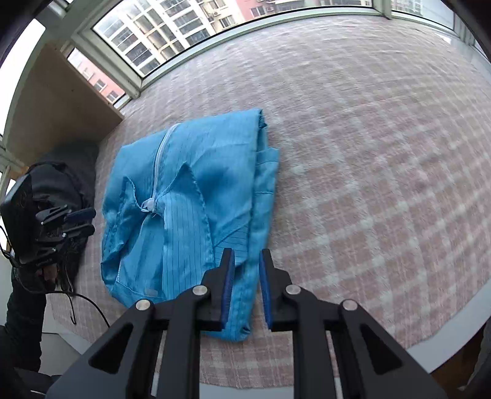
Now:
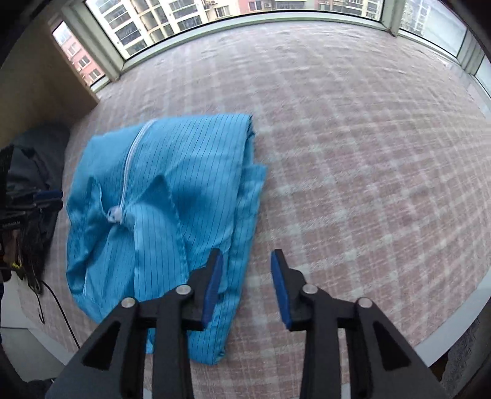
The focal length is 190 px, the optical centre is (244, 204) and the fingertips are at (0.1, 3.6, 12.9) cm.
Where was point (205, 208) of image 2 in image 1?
[228, 189]
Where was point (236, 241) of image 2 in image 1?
[256, 214]
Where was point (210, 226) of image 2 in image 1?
[231, 202]
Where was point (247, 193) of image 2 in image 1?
[262, 173]
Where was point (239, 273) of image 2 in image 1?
[260, 243]
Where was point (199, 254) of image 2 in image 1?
[221, 228]
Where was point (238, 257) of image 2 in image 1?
[259, 228]
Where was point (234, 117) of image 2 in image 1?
[246, 112]
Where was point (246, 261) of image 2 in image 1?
[266, 231]
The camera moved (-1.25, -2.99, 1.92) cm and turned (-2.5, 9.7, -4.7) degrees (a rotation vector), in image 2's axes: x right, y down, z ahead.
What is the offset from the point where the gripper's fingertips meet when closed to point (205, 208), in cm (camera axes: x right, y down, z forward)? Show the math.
In image 1: (228, 189)
Lens distortion: small
Corrected for the turn = (228, 189) rotated by (2.5, -9.7, 4.7) degrees = (196, 177)
Shift in y = 177 - 208 = -31 px
Pixels from centre = 177 - 204 = -27 px
Depth = (focal length * move down - pixels from centre * move ahead) / shift = (190 * (-2.99) - (-27) * 1.92) / (-31) = (-568.1 - (-51.84)) / (-31) = -516.26 / (-31) = 16.7 cm
Right of the camera = (x - centre x) * depth / focal length = (205 - 244) * 16.7 / 190 = -3.4 cm
Down from the camera = (y - centre y) * depth / focal length = (208 - 204) * 16.7 / 190 = 0.4 cm
Offset = (right, down, depth) - fingertips = (-3.4, 0.4, 16.7) - (0.1, 3.6, 12.9) = (-3.5, -3.2, 3.8) cm
Would the fingertips close on that exact spot? no
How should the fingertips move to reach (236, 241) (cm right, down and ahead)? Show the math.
In image 1: (256, 214)
Lens distortion: small
Corrected for the turn = (256, 214) rotated by (2.5, -9.7, 4.7) degrees = (223, 205)
Shift in y = 205 - 241 = -36 px
Pixels from centre = 205 - 204 = 1 px
Depth = (focal length * move down - pixels from centre * move ahead) / shift = (190 * (-2.99) - 1 * 1.92) / (-36) = (-568.1 - 1.92) / (-36) = -570.02 / (-36) = 15.8 cm
Right of the camera = (x - centre x) * depth / focal length = (236 - 244) * 15.8 / 190 = -0.7 cm
Down from the camera = (y - centre y) * depth / focal length = (241 - 204) * 15.8 / 190 = 3.1 cm
Offset = (right, down, depth) - fingertips = (-0.7, 3.1, 15.8) - (0.1, 3.6, 12.9) = (-0.8, -0.5, 2.9) cm
Would the fingertips close on that exact spot? no
